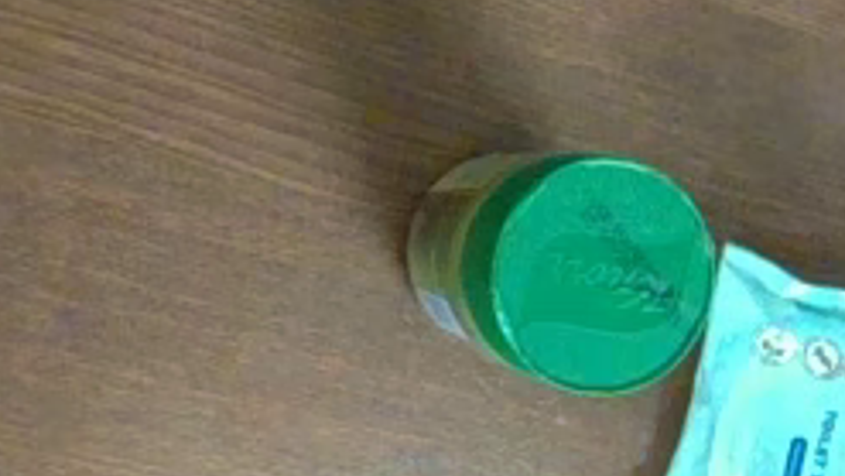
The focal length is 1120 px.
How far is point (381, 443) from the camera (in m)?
0.38
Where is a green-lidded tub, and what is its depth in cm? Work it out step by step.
Location: (555, 238)
Edge pixels: (538, 374), (582, 155)
Span in the image = sqrt((582 - 538)**2 + (374 - 155)**2) = 223 px
True span ~ 6.1 cm
Depth = focal length * true span / span in the image = 1120 * 6.1 / 223 = 30.6 cm
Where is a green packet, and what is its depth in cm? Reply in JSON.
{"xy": [815, 364], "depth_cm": 37.6}
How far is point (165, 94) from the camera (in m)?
0.37
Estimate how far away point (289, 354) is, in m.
0.38
